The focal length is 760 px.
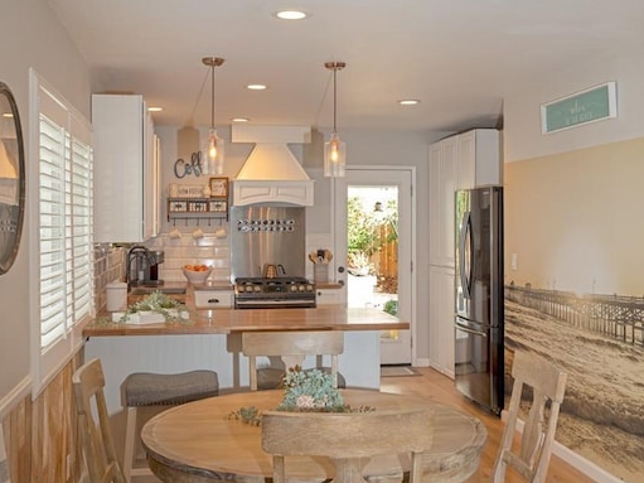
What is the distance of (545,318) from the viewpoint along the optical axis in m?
4.92

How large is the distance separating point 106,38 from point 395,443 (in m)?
2.78

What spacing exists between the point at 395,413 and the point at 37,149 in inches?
72.2

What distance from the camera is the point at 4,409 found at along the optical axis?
249cm

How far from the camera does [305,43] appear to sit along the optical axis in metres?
3.95

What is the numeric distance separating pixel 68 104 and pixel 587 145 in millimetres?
2898

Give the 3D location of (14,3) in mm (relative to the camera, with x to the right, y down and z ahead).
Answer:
(-1089, -844, 2721)

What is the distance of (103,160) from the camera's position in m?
4.47

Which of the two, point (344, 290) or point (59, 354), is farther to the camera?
point (344, 290)

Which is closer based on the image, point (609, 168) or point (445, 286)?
point (609, 168)

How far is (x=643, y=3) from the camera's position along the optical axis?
10.6 feet

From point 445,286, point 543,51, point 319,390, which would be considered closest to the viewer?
point 319,390

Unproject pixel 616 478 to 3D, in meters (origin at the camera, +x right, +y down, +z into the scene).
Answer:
(1.63, 1.31, 4.12)

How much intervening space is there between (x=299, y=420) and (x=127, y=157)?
2968mm

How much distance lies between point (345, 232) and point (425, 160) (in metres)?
1.11

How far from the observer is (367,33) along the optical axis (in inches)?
147

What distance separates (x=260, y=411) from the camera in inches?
113

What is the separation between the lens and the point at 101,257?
5.31 meters

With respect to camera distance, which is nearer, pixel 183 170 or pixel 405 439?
pixel 405 439

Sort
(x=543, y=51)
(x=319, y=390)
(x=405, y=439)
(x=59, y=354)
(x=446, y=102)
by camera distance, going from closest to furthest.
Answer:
(x=405, y=439)
(x=319, y=390)
(x=59, y=354)
(x=543, y=51)
(x=446, y=102)

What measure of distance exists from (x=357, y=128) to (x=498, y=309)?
2477mm

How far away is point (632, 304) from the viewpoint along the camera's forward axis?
156 inches

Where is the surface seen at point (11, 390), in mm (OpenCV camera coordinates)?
(-1062, 510, 2634)
